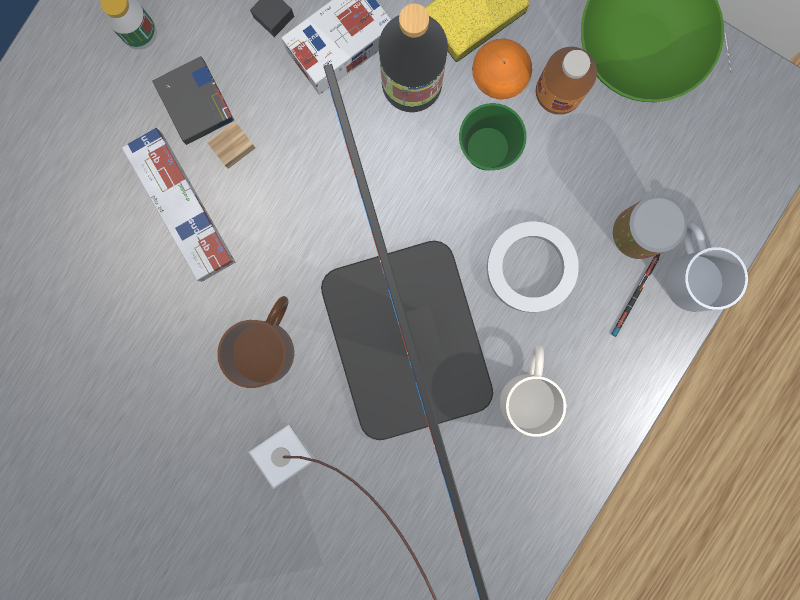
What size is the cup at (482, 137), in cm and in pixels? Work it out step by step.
Physical span: about 8.1 cm
Endpoints: (459, 137), (526, 137)
Span in pixels = 526 - 459 = 67 px
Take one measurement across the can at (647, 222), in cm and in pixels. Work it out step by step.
Physical span: about 6.3 cm
Endpoints: (637, 203), (662, 252)
Span in pixels = sqrt((662 - 637)^2 + (252 - 203)^2) = 55 px
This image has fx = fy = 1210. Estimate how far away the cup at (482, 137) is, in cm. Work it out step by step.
Distance from the camera = focal length * physical span / span in pixels = 1210 * 8.1 / 67 = 146.3 cm
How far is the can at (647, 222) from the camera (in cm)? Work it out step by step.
Distance from the camera = focal length * physical span / span in pixels = 1210 * 6.3 / 55 = 138.6 cm
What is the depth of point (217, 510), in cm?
150.1
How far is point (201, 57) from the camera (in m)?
1.491
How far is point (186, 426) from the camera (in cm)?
150.4
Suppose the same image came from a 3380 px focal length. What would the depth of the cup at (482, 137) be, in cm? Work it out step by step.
Distance from the camera = focal length * physical span / span in pixels = 3380 * 8.1 / 67 = 408.6 cm
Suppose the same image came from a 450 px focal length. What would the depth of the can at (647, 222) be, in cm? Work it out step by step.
Distance from the camera = focal length * physical span / span in pixels = 450 * 6.3 / 55 = 51.5 cm
